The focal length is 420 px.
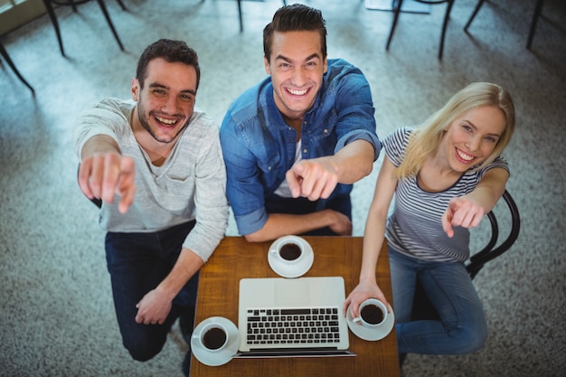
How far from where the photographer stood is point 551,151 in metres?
2.56

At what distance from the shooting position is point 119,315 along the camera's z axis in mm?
1625

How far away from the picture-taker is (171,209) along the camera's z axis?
1.62m

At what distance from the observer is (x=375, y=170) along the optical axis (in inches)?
99.8

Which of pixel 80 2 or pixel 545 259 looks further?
pixel 80 2

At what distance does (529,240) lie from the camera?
222 centimetres

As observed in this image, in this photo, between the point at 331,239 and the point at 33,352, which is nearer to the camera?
the point at 331,239

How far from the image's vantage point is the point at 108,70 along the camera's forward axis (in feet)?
9.95

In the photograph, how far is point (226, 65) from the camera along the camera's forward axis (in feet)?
10.0

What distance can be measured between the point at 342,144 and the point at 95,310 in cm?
150

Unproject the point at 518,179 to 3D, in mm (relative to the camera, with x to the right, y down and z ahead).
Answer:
(1382, -53, 2443)

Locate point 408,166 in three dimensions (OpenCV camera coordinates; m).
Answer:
(0.44, -0.08, 1.46)

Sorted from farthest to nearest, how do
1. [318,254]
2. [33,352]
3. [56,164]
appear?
[56,164]
[33,352]
[318,254]

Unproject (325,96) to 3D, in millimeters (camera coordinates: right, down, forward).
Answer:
(154, -330, 1491)

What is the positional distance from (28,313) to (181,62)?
1.50 m

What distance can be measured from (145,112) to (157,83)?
4.1 inches

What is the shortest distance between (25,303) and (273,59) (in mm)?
1718

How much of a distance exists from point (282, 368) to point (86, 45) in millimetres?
2999

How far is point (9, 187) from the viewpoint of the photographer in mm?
2455

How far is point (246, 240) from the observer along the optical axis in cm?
141

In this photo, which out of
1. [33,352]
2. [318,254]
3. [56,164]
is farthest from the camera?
[56,164]

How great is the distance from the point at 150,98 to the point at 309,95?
20.9 inches

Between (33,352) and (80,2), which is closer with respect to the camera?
(33,352)
